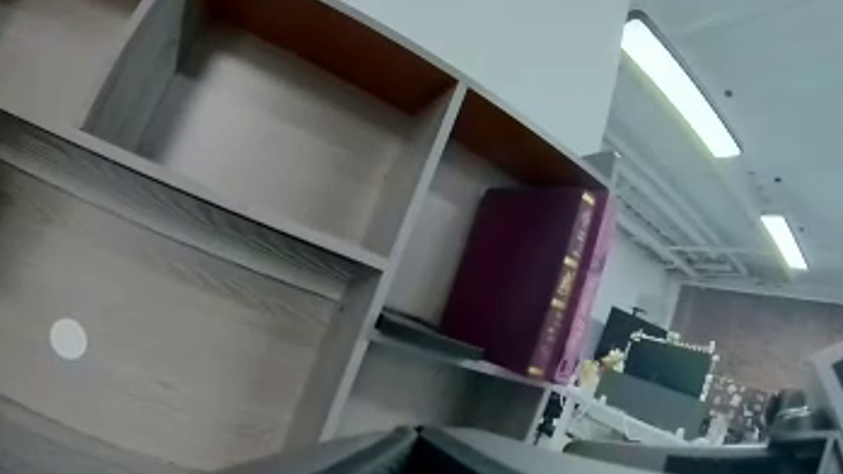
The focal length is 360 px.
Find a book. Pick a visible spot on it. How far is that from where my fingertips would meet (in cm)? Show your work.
Where the fingertips would meet: pixel (432, 413), depth ≈ 11.0 cm
Book: pixel (518, 276), depth ≈ 41.9 cm
Ahead = object depth - fingertip depth = 41.9 - 11.0 = 30.9 cm
Right of the fingertips ≈ 12.3 cm
Down from the fingertips ≈ -1.6 cm
Straight-line distance = sqrt(ahead^2 + right^2 + down^2) = sqrt(30.9^2 + 12.3^2 + (-1.6)^2) = 33.3 cm
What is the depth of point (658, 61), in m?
1.385
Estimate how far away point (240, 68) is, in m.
0.399
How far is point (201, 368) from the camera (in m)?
0.388
